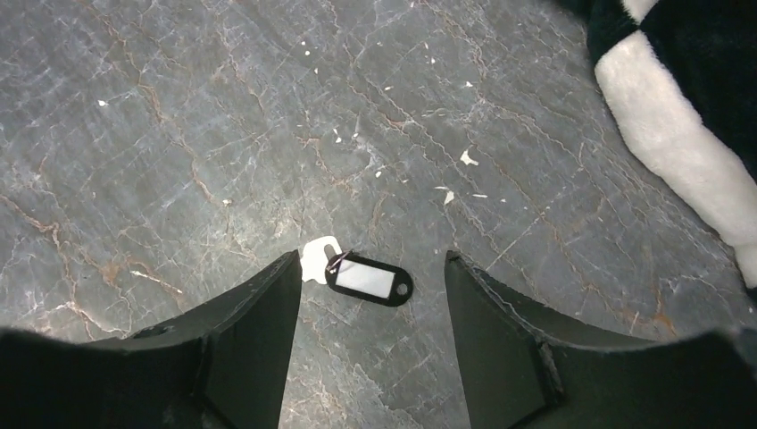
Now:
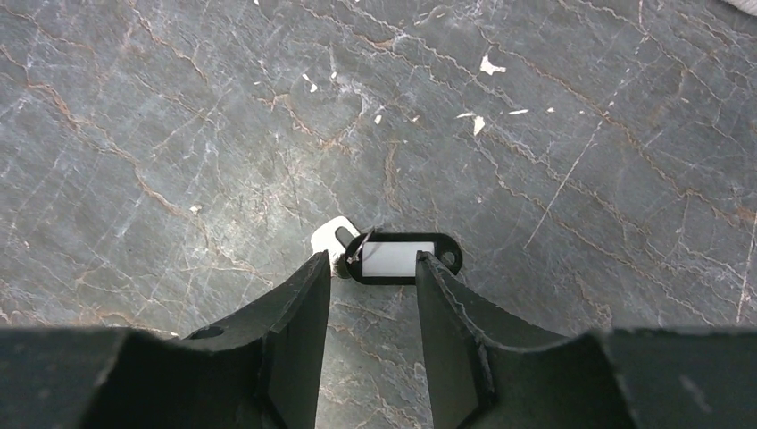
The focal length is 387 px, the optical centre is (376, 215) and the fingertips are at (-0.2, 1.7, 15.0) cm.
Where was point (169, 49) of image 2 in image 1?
[244, 86]
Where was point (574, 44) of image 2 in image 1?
[530, 159]
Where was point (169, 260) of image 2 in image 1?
[194, 234]
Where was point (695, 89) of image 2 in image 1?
[608, 214]
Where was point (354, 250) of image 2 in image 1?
[332, 263]
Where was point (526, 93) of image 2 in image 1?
[488, 184]
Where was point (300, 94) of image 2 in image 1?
[327, 141]
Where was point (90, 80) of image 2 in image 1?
[182, 92]
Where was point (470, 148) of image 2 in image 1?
[439, 212]
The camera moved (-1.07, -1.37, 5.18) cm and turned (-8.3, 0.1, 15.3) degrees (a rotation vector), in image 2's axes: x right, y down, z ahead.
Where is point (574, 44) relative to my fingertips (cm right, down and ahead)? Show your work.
Same point in image 1: (530, 159)
Lens distortion: small
Corrected for the turn = (530, 159) rotated by (8.3, -0.1, -15.3) degrees = (507, 60)
Parallax in x = 507 - 574 = -67 px
Pixels from centre = 507 - 376 = 131 px
Depth = (focal length * move right - pixels from centre * move ahead) / parallax = (387 * (-1.07) - 131 * 5.18) / (-67) = (-414.09 - 678.58) / (-67) = -1092.67 / (-67) = 16.3 cm
Right of the camera = (x - centre x) * depth / focal length = (574 - 376) * 16.3 / 387 = 8.3 cm
Down from the camera = (y - centre y) * depth / focal length = (44 - 215) * 16.3 / 387 = -7.2 cm
Offset = (right, down, depth) - fingertips = (8.3, -7.2, 16.3) - (-0.2, 1.7, 15.0) = (8.5, -8.9, 1.3) cm
Would closing now pinch that exact spot? no
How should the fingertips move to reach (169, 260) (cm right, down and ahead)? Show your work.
Same point in image 1: (194, 234)
Lens distortion: small
Corrected for the turn = (194, 234) rotated by (8.3, -0.1, -15.3) degrees = (198, 226)
Parallax in y = 226 - 260 = -34 px
Pixels from centre = 226 - 215 = 11 px
Depth = (focal length * move down - pixels from centre * move ahead) / parallax = (387 * (-1.37) - 11 * 5.18) / (-34) = (-530.19 - 56.98) / (-34) = -587.17 / (-34) = 17.3 cm
Right of the camera = (x - centre x) * depth / focal length = (169 - 376) * 17.3 / 387 = -9.3 cm
Down from the camera = (y - centre y) * depth / focal length = (260 - 215) * 17.3 / 387 = 2.0 cm
Offset = (right, down, depth) - fingertips = (-9.3, 2.0, 17.3) - (-0.2, 1.7, 15.0) = (-9.1, 0.3, 2.3) cm
Would closing now pinch that exact spot? no
